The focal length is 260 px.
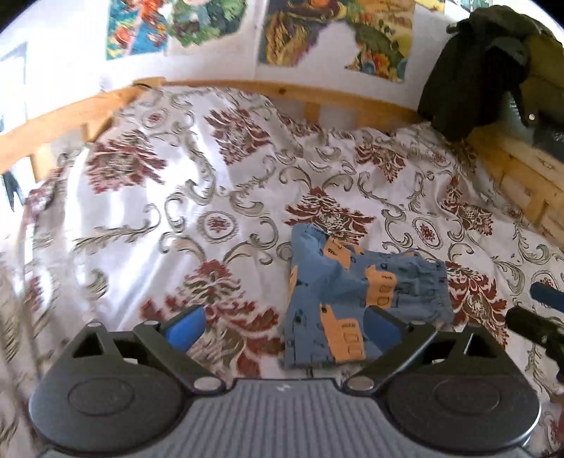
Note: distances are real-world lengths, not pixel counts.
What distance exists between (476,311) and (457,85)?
64.5 cm

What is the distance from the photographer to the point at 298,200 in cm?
51.7

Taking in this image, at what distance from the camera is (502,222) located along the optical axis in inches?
17.29

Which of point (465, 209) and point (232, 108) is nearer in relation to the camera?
point (465, 209)

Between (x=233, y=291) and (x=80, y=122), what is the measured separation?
48.3cm

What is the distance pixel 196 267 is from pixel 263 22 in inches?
31.79

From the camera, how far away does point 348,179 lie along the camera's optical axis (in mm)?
560

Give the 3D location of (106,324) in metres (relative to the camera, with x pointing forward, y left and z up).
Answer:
(0.203, 0.173, -0.078)

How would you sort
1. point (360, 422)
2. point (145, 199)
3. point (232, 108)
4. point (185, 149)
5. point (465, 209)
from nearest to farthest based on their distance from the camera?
point (360, 422)
point (145, 199)
point (185, 149)
point (465, 209)
point (232, 108)

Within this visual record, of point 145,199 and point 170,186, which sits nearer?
point 145,199

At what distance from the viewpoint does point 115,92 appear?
49.1cm

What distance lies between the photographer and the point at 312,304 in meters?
0.28

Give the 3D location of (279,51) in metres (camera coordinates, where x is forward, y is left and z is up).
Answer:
(0.687, 0.018, 0.635)

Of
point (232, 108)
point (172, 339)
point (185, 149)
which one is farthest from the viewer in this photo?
point (232, 108)

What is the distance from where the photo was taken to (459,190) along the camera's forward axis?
564 millimetres

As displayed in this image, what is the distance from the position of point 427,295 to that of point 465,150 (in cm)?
68.1

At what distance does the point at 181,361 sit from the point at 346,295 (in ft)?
0.82

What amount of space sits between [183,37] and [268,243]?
30.57 inches

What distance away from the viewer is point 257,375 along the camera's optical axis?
22.4 centimetres

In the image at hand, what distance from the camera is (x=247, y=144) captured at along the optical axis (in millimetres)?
559

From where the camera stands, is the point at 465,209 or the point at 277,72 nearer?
the point at 465,209

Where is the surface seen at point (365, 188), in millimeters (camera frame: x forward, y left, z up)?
(576, -186, 130)

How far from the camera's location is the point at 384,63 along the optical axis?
2.384 ft
